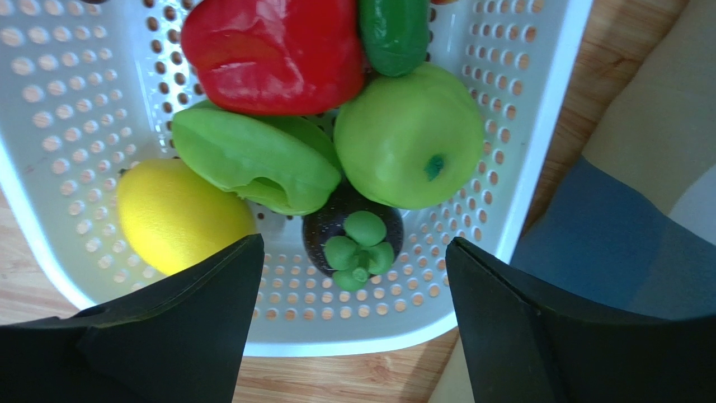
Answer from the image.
1. Which one's closer to my fingers, the basket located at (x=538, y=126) or the dark fruit?
The dark fruit
2. Tell me how much farther the gripper must advance to line up with the apple. Use meters.
0.047 m
3. Side of the apple with respect to the end effector: left or right?
Right
4. Guess how far the pepper is from the lens. Use meters.
0.157 m
5. Figure out whether the lemon lies left or right of the hand.
Left
6. Approach-axis distance from fingertips to the lemon, please. Use meters.
0.037 m
7. If I wanted my jaws lined up with the pepper, how far would I slide sideways? Use meters.
Left: 0.035 m
